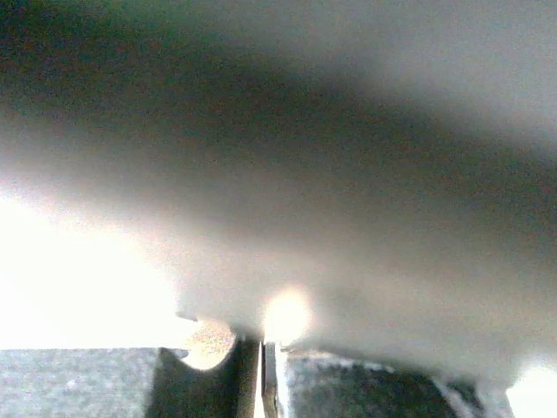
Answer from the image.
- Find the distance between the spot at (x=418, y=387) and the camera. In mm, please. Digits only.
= 32
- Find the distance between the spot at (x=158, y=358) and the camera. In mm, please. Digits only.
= 32
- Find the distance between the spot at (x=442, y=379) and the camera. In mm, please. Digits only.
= 31
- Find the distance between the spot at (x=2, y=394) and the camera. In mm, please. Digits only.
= 31
